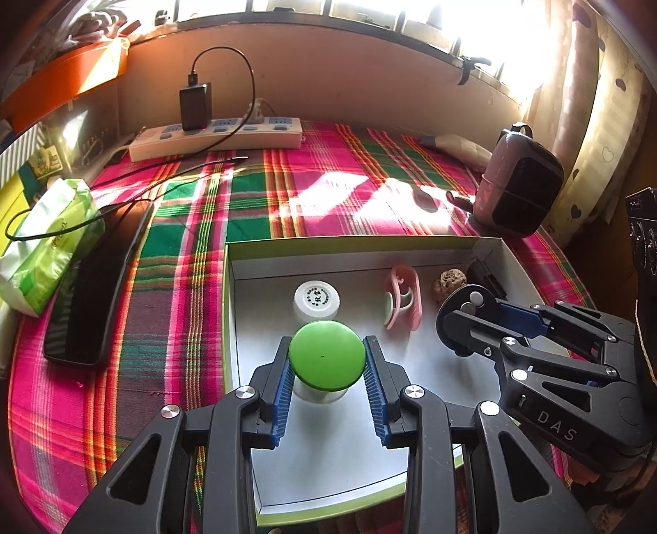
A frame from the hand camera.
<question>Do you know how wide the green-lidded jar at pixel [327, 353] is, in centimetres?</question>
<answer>3.1 cm</answer>
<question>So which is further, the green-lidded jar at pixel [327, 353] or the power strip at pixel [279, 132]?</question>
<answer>the power strip</answer>
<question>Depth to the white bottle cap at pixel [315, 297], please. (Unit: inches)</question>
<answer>5.8 in</answer>
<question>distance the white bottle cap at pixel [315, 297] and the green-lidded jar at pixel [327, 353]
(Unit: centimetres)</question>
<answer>4.9 cm</answer>
